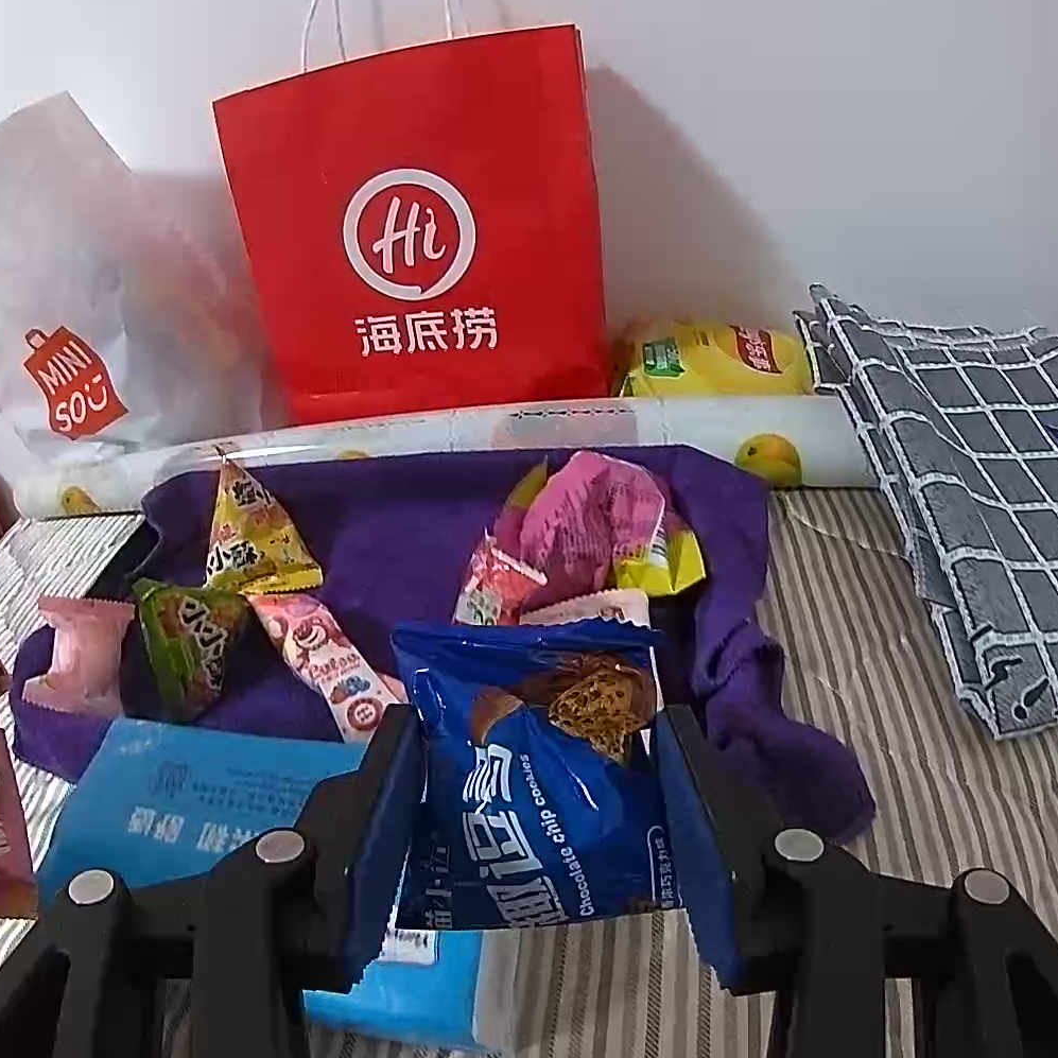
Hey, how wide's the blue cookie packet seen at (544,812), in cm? 4.0
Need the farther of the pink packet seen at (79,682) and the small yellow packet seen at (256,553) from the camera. small yellow packet
